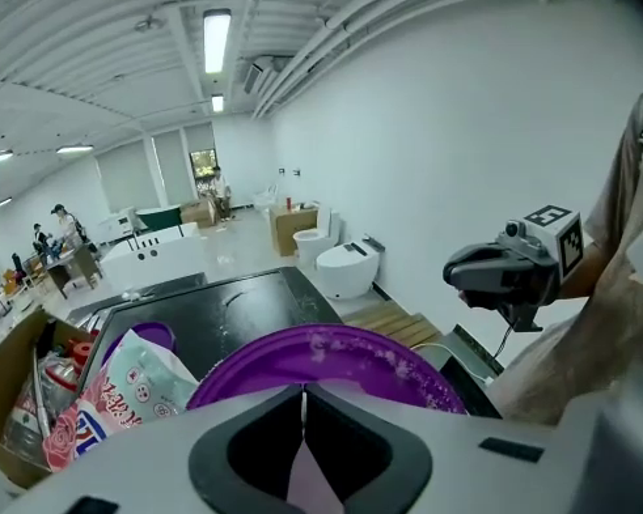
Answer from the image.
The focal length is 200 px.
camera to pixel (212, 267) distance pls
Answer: 2.64 m
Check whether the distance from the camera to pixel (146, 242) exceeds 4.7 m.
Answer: No
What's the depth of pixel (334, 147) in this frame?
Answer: 2.39 m
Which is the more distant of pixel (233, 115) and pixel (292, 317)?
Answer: Pixel (233, 115)
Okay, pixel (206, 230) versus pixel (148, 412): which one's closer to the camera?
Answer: Pixel (148, 412)
